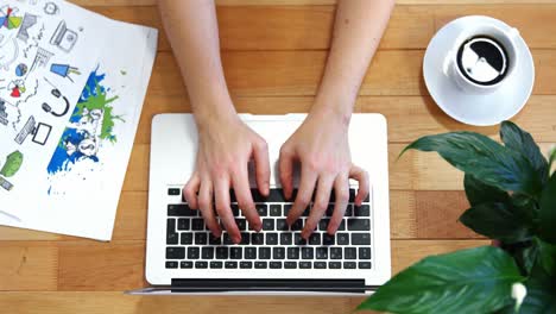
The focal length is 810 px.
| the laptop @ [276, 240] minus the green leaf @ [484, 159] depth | 24 centimetres |
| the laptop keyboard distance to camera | 108 centimetres |
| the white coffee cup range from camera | 108 centimetres |
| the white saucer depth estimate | 110 centimetres |
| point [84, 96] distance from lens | 114 centimetres |
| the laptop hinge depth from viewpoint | 107 centimetres |
